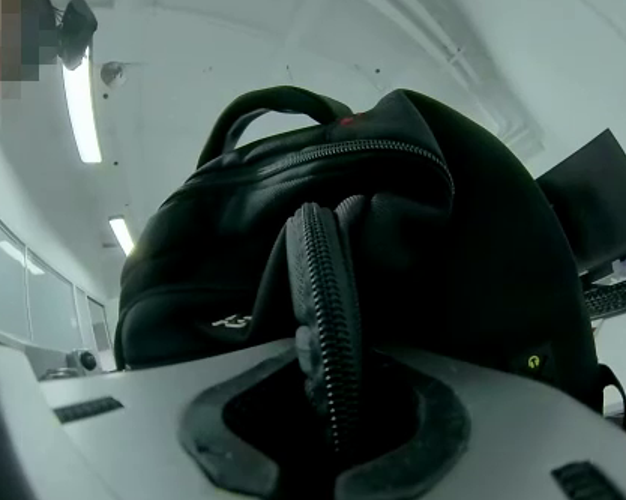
How far off is the spot at pixel x=194, y=117 from whoever took this picture? Report lengths in meters.

about 2.18 meters

I want to know how far the spot at pixel x=153, y=168 is from the camera. Report lengths in meters.

about 2.63 meters

Figure out whether the spot at pixel x=331, y=57 or the spot at pixel x=201, y=143 is nearer the camera.

the spot at pixel x=331, y=57

In the actual world, the spot at pixel x=201, y=143 is how far from the spot at pixel x=331, y=57? Report lengths in meters.

about 1.86 meters

What's the as-the-crow-flies distance from the spot at pixel x=153, y=168 to the spot at pixel x=170, y=162? Report lengths in meters.

about 0.25 meters

